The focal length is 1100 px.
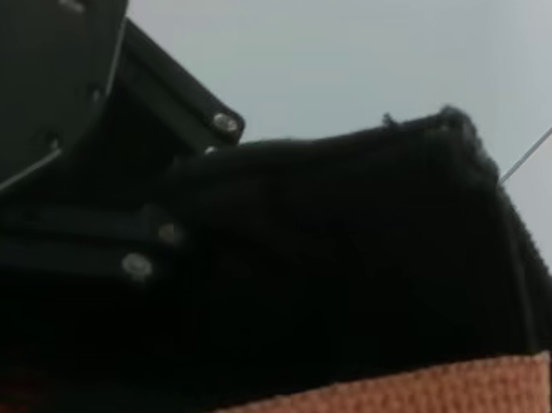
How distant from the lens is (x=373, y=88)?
0.797 meters

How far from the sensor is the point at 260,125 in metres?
0.792

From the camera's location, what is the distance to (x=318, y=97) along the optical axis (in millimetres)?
799

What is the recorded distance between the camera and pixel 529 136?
75.2cm

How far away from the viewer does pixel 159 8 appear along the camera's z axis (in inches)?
34.53

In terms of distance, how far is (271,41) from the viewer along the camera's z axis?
32.97 inches

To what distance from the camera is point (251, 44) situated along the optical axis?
2.753 ft
